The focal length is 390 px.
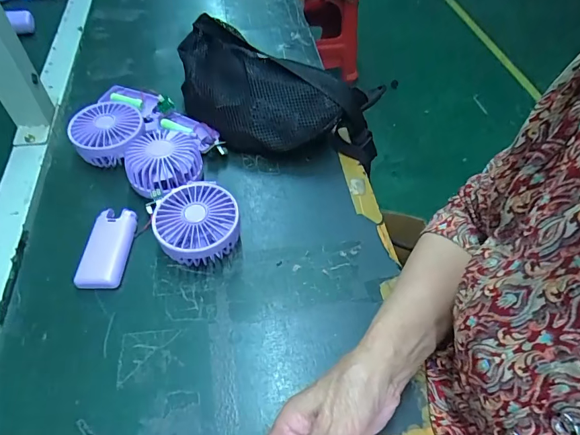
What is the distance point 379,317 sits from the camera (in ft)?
1.018

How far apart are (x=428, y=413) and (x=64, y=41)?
2.497 ft

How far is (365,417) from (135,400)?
19.6 centimetres

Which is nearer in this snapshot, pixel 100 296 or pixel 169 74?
pixel 100 296

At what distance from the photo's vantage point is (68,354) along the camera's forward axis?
352mm

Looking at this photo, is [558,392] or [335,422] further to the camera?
[335,422]

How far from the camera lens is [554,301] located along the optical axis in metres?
0.224

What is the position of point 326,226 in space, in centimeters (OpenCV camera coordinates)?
(4.2, 1.1, 44.5)

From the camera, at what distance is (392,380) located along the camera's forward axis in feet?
0.931

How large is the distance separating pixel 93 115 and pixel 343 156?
32.0 cm

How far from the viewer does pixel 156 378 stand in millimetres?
341

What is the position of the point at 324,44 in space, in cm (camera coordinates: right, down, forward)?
(15.5, -77.1, 172.0)

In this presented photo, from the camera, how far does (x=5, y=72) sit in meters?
0.455

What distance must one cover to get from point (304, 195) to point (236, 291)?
0.148 meters

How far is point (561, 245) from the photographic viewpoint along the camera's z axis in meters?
0.220

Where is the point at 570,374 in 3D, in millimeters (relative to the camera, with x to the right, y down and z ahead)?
(152, 85, 211)

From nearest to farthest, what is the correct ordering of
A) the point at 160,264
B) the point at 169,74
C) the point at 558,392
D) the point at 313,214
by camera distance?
the point at 558,392 < the point at 160,264 < the point at 313,214 < the point at 169,74

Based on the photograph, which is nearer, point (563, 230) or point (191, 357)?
point (563, 230)

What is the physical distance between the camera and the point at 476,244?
1.176ft

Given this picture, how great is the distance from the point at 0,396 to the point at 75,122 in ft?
1.010

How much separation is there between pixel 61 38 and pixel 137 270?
49.8 cm

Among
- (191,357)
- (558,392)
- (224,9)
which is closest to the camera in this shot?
(558,392)

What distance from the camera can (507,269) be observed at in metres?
0.260
